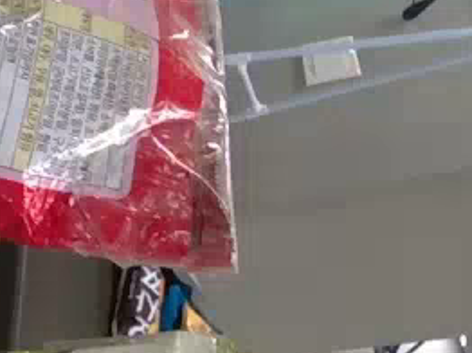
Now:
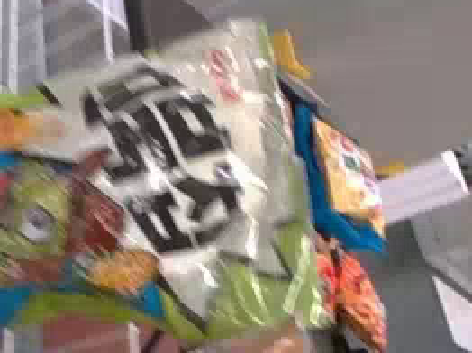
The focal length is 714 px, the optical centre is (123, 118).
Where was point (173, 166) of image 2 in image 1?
out of view
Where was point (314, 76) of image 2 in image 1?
hidden
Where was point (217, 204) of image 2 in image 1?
out of view
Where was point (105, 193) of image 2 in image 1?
out of view
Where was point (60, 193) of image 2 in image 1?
out of view
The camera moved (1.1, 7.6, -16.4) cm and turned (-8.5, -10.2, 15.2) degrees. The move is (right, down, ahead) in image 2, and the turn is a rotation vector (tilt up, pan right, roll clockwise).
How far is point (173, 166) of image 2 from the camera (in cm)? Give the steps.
Match in image 1: out of view, so can't triangulate
Estimated depth ~ 29.4 cm
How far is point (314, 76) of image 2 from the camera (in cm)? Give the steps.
Match in image 1: hidden, so can't triangulate
Estimated depth ~ 167.3 cm
